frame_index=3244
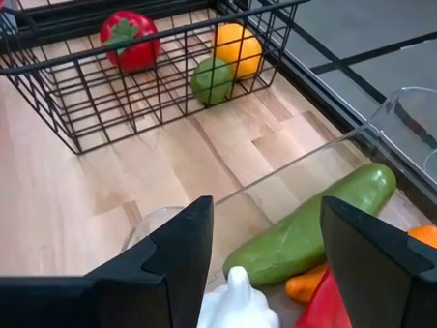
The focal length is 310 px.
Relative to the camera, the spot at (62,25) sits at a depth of 45 cm.
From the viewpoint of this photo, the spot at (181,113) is 37 cm away.
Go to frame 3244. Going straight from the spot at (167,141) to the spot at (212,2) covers 29 cm.
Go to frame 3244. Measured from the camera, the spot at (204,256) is 9 cm away.
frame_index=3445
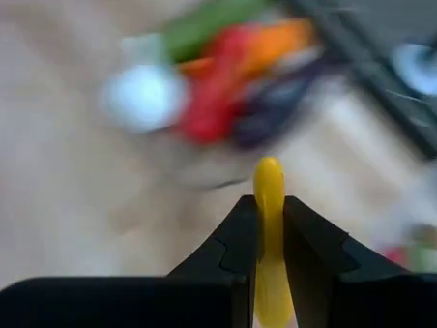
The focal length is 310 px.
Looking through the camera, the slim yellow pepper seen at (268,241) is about 10 cm away.
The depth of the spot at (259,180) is 10 cm.
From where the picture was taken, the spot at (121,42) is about 31 cm away.
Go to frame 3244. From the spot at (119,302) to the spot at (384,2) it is 298 cm.
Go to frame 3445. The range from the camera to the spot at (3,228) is 25 cm.
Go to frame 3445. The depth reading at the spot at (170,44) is 27 cm.
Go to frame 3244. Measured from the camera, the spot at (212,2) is 51 cm away.
